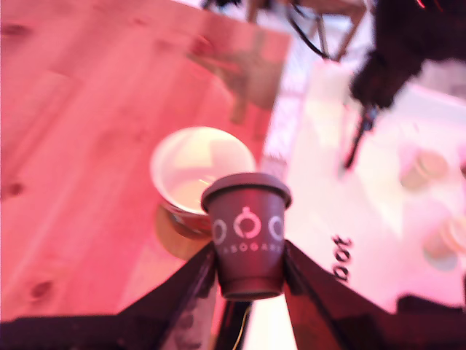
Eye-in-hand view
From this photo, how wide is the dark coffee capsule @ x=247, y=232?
around 2.4 cm
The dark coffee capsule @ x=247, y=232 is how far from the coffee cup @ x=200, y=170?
around 21.2 cm
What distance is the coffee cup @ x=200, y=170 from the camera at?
around 31.5 cm
